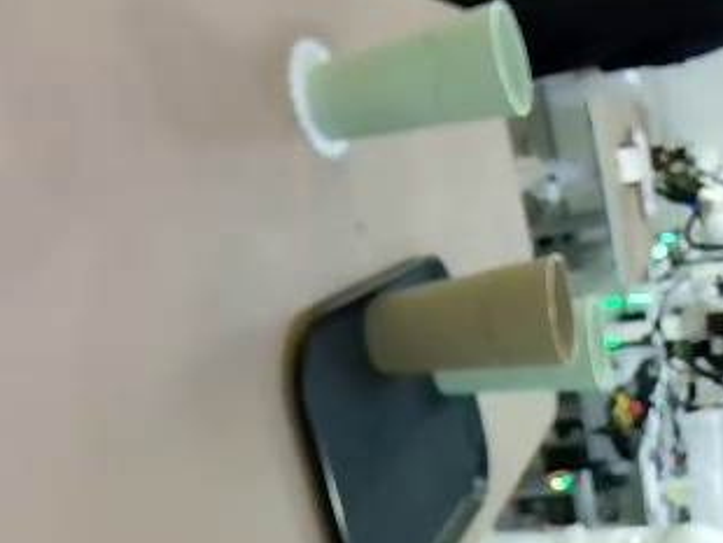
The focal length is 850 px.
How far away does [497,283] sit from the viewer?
633mm

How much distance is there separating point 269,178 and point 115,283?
187 millimetres

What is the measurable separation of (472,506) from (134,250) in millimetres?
510

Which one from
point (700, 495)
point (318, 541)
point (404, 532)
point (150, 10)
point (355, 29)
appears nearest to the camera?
point (150, 10)

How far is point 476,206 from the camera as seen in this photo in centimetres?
103.2

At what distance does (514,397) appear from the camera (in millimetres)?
1066

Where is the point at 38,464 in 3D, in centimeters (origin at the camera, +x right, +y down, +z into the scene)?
(-15.0, 8.4, 36.4)

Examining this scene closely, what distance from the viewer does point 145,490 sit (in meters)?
0.427

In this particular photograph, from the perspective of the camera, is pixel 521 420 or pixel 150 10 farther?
pixel 521 420

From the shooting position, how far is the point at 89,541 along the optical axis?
38.2 centimetres

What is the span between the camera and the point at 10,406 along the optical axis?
35.5 centimetres

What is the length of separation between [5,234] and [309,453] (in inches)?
11.40

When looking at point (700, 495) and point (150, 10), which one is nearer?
point (150, 10)

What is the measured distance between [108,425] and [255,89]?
0.924 feet

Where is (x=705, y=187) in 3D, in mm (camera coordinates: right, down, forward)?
(1080, -290, 2546)

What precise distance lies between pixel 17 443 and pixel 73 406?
0.041 meters

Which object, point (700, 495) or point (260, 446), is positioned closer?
point (260, 446)

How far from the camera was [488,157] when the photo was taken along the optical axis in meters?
1.122

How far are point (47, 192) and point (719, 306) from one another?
98.4cm

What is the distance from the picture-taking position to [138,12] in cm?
48.5

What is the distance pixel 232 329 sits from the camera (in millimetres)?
525

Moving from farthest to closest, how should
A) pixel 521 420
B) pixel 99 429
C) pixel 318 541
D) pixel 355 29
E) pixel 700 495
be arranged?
pixel 700 495, pixel 521 420, pixel 355 29, pixel 318 541, pixel 99 429

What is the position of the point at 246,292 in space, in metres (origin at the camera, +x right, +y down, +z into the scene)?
(-0.075, 0.013, 0.547)
